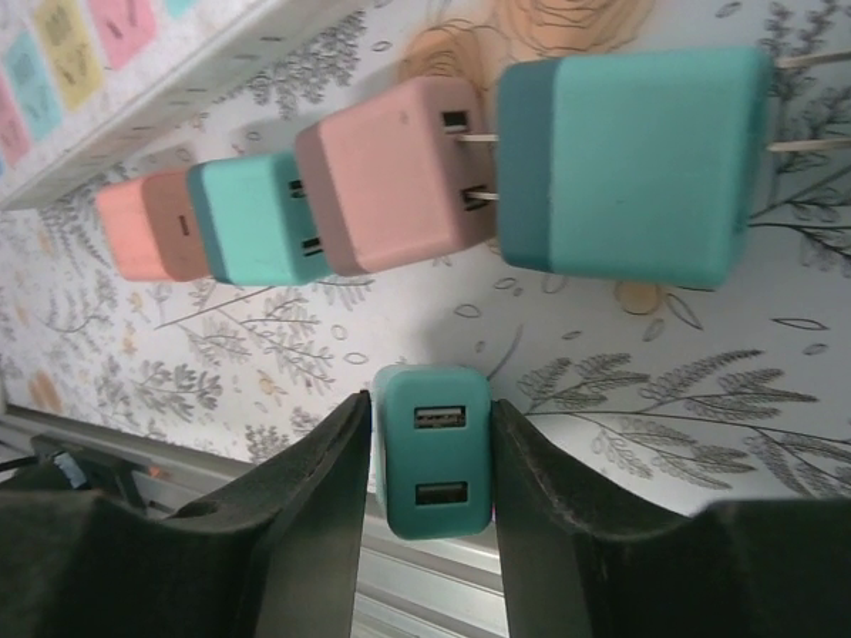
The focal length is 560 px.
[INFO] the teal plug at (434, 470) distance from fingertips: 2.1cm
